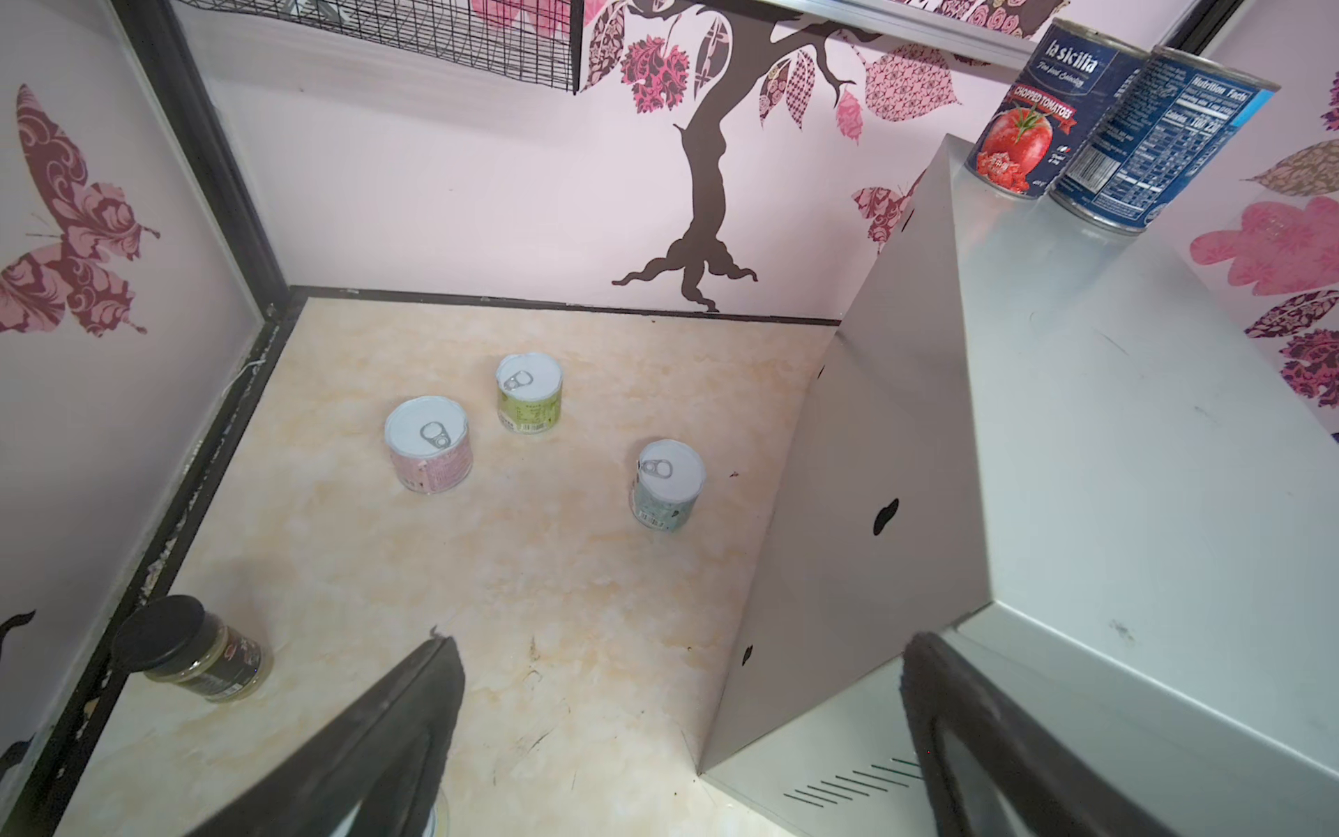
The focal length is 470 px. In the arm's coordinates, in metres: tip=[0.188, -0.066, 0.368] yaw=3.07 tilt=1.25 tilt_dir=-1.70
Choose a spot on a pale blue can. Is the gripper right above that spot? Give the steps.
Pale blue can: pixel (668, 482)
Going straight down, the gripper lands at: (579, 834)
Gap right in the image: about 0.054 m
Gap up in the image: about 0.258 m
Image right, in the arm's axes = (cos(yaw), sin(yaw)) = (cos(3.07), sin(3.07)) = (-0.997, 0.072)
Image up, in the arm's axes = (-sin(yaw), cos(yaw)) = (-0.072, -0.997)
Move = gap right * image right + gap up * image up = 0.054 * (-0.997, 0.072) + 0.258 * (-0.072, -0.997) = (-0.072, -0.253) m
New position = tip + move = (0.188, -0.066) + (-0.072, -0.253) = (0.116, -0.319) m
Length of the move = sqrt((-0.072)^2 + (-0.253)^2) = 0.263 m
Lined up (within 0.02 m)? 0.263 >= 0.02, so no
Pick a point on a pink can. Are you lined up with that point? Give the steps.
Pink can: pixel (429, 443)
Going straight down, the gripper lands at: (579, 834)
Gap right in the image: about -0.184 m
Gap up in the image: about 0.263 m
Image right, in the arm's axes = (cos(yaw), sin(yaw)) = (cos(3.07), sin(3.07)) = (-0.997, 0.072)
Image up, in the arm's axes = (-sin(yaw), cos(yaw)) = (-0.072, -0.997)
Move = gap right * image right + gap up * image up = -0.184 * (-0.997, 0.072) + 0.263 * (-0.072, -0.997) = (0.165, -0.275) m
New position = tip + move = (0.188, -0.066) + (0.165, -0.275) = (0.353, -0.341) m
Length of the move = sqrt(0.165^2 + (-0.275)^2) = 0.321 m
Lined up (within 0.02 m)? 0.321 >= 0.02, so no
